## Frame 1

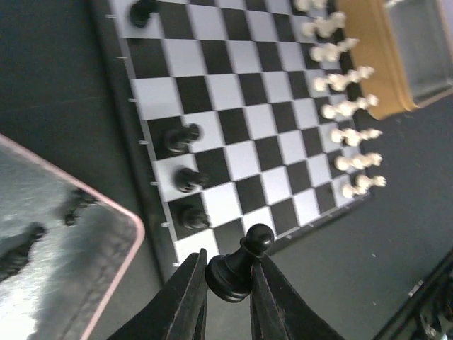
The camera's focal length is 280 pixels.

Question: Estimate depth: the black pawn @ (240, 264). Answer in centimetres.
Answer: Approx. 8.6 cm.

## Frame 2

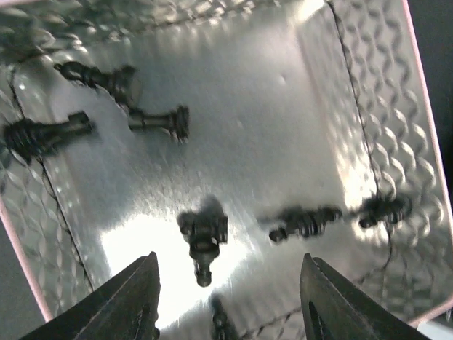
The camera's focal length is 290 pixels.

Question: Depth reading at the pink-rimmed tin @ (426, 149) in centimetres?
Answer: Approx. 13.4 cm.

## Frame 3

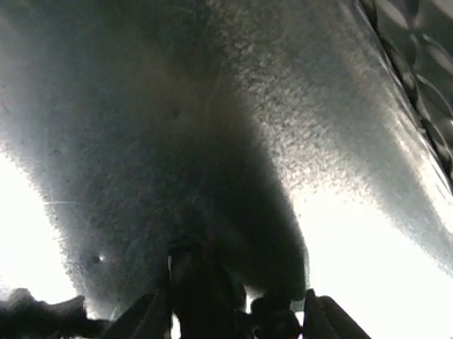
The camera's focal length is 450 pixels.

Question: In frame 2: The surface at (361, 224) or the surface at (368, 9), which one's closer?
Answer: The surface at (368, 9).

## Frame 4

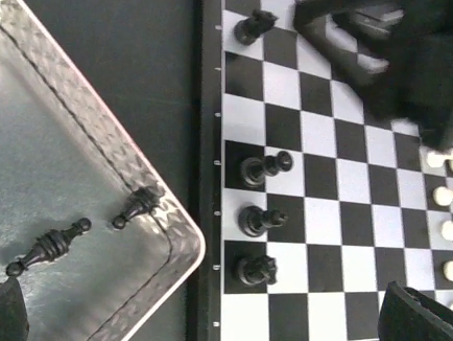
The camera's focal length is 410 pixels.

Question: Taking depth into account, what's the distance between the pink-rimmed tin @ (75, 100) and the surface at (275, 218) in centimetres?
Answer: Approx. 12.6 cm.

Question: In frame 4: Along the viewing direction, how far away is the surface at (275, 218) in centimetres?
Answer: Approx. 23.3 cm.

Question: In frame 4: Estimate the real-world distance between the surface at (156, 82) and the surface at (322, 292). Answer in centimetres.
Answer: Approx. 17.6 cm.

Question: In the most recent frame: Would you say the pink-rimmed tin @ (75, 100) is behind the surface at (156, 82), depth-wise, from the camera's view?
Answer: No.

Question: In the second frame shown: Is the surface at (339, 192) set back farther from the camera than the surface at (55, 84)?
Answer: Yes.

